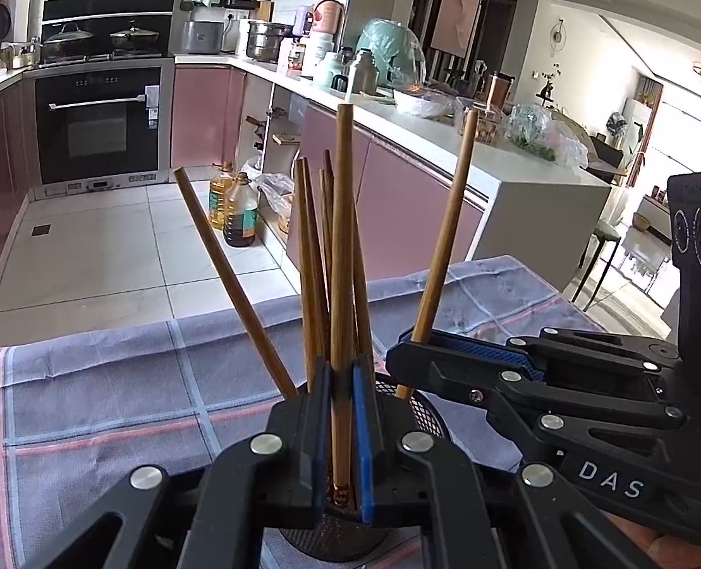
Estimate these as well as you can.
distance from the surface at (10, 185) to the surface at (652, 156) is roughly 7.35 metres
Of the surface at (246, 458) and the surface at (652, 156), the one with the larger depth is the surface at (652, 156).
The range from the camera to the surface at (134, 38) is 1.62 metres.
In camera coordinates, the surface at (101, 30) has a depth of 1.62 metres.
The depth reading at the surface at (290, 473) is 0.08 metres.
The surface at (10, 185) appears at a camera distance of 1.34 metres.
